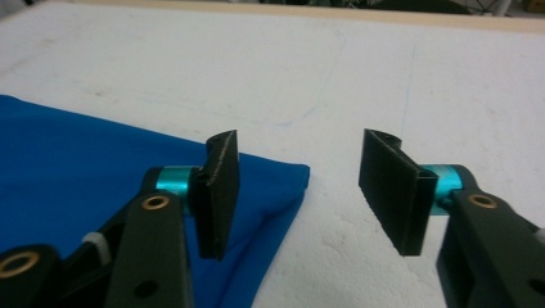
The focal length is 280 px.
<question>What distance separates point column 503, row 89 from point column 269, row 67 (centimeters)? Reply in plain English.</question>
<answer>Approximately 20.7 cm.</answer>
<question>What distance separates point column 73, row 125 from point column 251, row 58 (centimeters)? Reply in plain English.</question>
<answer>Approximately 18.6 cm.</answer>
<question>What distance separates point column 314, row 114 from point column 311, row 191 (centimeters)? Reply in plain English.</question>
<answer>Approximately 7.7 cm.</answer>
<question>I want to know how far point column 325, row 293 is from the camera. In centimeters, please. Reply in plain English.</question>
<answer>Estimated at 14.3 cm.</answer>
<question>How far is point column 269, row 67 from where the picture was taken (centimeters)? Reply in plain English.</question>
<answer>I'd estimate 29.2 cm.</answer>
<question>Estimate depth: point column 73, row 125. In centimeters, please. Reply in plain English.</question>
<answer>Estimated at 25.6 cm.</answer>
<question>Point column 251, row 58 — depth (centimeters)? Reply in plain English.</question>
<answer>About 30.8 cm from the camera.</answer>
